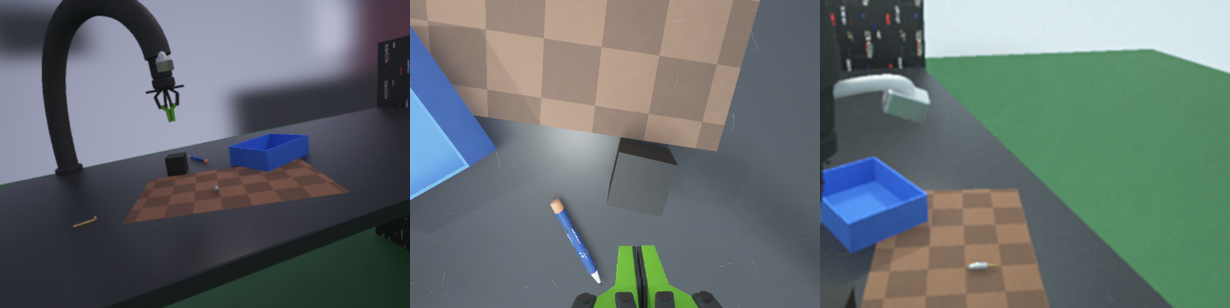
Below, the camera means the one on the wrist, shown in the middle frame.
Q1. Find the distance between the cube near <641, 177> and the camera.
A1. 22.6 cm

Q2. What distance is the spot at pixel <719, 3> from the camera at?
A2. 23.0 cm

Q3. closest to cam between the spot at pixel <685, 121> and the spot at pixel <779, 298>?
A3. the spot at pixel <685, 121>

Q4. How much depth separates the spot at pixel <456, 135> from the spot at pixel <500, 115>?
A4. 3.5 cm

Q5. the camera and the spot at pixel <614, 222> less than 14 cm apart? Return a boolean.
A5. false

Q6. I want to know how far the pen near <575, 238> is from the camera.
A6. 29.4 cm

